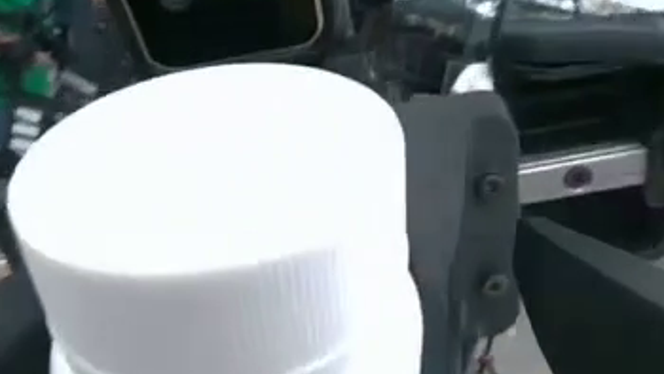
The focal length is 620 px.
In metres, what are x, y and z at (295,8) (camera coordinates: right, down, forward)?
(-0.009, -0.041, 0.140)

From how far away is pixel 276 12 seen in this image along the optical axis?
5.52 inches

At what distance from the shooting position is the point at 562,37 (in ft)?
0.421

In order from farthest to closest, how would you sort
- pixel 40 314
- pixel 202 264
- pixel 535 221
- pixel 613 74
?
pixel 613 74
pixel 535 221
pixel 40 314
pixel 202 264

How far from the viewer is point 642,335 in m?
0.079

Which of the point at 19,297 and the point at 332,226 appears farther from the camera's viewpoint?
the point at 19,297

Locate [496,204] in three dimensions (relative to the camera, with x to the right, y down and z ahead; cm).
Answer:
(3.2, 0.3, 12.3)

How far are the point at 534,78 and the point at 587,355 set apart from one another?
64 millimetres

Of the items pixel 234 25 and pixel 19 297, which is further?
pixel 234 25

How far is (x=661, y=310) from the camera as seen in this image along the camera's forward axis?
7.5 centimetres

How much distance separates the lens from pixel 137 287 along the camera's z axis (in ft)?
0.145

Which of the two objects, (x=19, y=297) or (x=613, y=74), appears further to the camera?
(x=613, y=74)

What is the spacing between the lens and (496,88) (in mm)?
134

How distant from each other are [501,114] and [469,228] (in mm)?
23

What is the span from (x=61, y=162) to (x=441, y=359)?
61mm

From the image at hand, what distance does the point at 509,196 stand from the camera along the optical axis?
12.4 cm

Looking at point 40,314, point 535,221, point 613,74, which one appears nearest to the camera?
point 40,314

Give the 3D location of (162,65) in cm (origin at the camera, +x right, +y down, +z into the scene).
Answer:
(-4.1, -3.0, 14.5)

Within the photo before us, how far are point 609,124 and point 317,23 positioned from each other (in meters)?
0.070

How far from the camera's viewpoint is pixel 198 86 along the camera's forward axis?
0.210ft

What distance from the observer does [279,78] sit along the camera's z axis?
6.5 centimetres

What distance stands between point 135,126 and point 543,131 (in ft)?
0.353

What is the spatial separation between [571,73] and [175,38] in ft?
0.289
